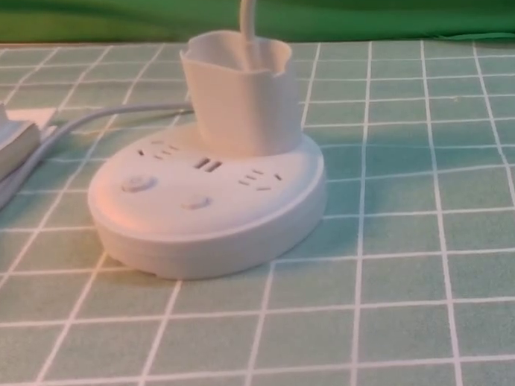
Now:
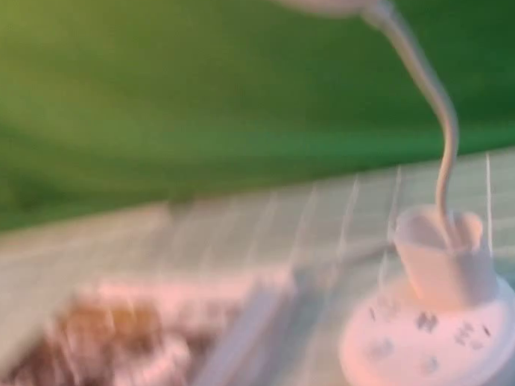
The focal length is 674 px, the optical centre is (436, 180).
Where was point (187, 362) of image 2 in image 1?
out of view
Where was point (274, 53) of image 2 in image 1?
out of view
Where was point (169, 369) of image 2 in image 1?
out of view
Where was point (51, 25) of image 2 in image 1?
out of view
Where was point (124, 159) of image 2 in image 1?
out of view
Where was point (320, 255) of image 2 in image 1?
[95, 109]
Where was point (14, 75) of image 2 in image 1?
out of view
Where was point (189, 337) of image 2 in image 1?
out of view
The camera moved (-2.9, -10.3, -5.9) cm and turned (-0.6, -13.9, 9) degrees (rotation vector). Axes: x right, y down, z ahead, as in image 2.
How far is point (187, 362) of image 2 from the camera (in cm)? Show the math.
Same point in image 1: out of view, so can't triangulate
Estimated depth: about 47.8 cm
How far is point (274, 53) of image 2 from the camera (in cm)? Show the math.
Same point in image 1: out of view, so can't triangulate
Estimated depth: about 68.8 cm
